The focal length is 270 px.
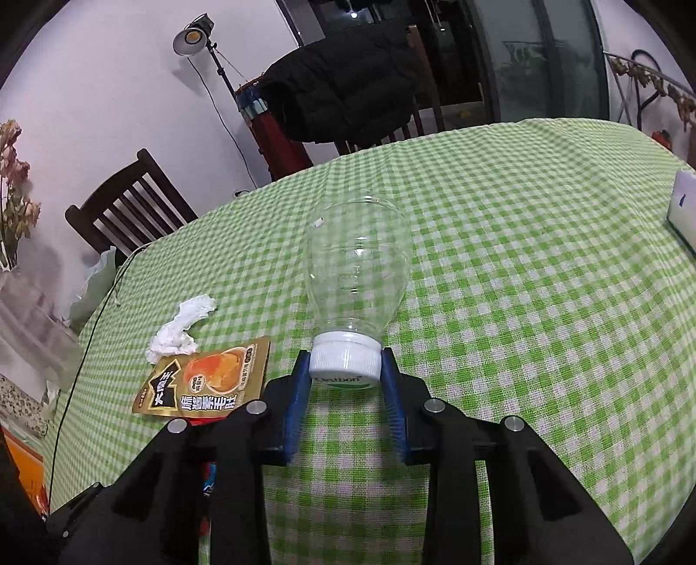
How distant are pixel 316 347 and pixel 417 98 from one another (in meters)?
0.792

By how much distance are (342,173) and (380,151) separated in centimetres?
6.7

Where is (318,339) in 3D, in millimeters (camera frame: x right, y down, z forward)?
(-12, 22, 116)

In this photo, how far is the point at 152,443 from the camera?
53 millimetres

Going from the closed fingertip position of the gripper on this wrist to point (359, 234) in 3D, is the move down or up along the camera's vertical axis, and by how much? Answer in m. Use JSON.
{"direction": "up", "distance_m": 0.064}

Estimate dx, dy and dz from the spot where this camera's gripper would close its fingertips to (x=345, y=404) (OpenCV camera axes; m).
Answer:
(-0.001, 0.023, 0.001)

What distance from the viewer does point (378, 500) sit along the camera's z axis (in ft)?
0.299

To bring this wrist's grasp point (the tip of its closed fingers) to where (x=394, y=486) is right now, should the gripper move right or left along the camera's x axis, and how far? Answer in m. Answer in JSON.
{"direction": "right", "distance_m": 0.020}

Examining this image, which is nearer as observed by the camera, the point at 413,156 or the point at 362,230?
the point at 362,230

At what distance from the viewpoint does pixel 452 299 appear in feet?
0.488

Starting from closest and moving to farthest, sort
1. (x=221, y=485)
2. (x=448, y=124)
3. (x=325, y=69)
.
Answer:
(x=221, y=485) → (x=325, y=69) → (x=448, y=124)

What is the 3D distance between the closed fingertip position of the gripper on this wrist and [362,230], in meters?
0.067

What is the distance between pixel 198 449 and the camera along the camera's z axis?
6.1 cm

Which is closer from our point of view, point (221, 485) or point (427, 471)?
point (221, 485)

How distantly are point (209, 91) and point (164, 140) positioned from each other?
45.6cm

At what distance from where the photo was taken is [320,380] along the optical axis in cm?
11.2

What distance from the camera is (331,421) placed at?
12.5 cm

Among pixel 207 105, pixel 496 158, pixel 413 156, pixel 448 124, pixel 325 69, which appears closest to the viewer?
pixel 496 158

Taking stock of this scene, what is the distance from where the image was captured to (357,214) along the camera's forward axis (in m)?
0.138

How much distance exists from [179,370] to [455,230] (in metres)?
0.237

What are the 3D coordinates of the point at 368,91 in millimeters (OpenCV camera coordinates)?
(60, -536, 582)

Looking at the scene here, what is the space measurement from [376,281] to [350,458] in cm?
8.7

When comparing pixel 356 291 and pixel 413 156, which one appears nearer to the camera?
pixel 356 291

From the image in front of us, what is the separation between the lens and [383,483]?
0.096 meters

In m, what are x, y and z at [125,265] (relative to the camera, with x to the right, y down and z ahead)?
(-0.512, -0.055, 0.465)

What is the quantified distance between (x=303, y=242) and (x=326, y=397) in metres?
0.148

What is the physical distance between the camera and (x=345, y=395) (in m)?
0.133
